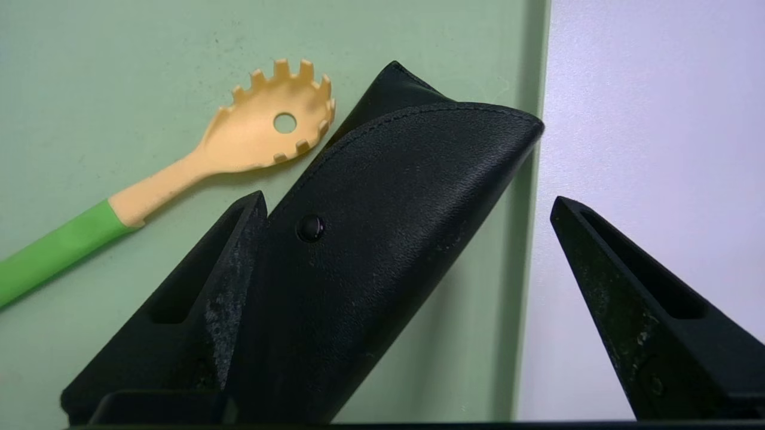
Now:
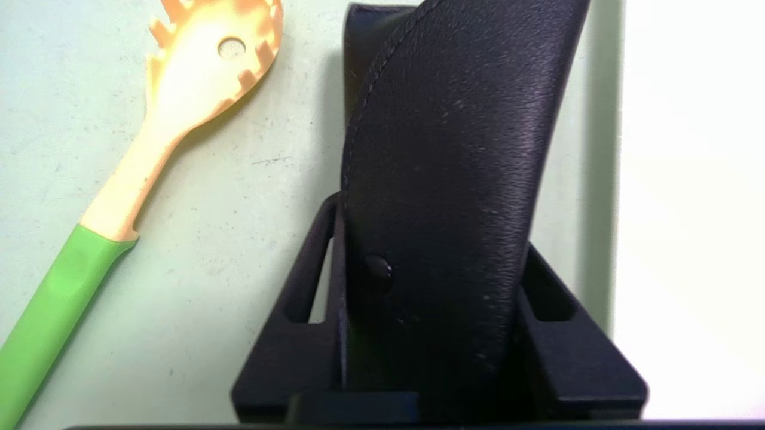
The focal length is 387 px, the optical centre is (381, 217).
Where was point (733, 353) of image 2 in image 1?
hidden
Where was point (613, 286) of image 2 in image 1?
[531, 274]
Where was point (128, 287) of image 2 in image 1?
[137, 259]
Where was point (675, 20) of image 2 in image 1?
[592, 62]
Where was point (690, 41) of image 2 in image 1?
[603, 80]
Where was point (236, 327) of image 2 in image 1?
hidden
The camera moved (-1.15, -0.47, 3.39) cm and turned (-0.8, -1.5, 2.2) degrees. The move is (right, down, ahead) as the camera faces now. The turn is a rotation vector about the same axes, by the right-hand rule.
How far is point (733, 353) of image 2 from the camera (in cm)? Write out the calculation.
Match in image 1: hidden, so can't triangulate
Depth by eye ≈ 14.8 cm
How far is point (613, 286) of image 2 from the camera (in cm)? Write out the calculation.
Match in image 1: (531, 274)
Lens distortion: small
Without the rotation = (531, 274) rotated by (0.8, 1.5, -2.2) degrees = (544, 263)
Parallax in x = 544 - 613 = -69 px
Pixels from centre = 544 - 381 = 163 px
Depth = (focal length · move right - pixels from centre · move ahead) / parallax = (387 · (-1.15) - 163 · 3.39) / (-69) = (-445.05 - 552.57) / (-69) = -997.62 / (-69) = 14.5 cm
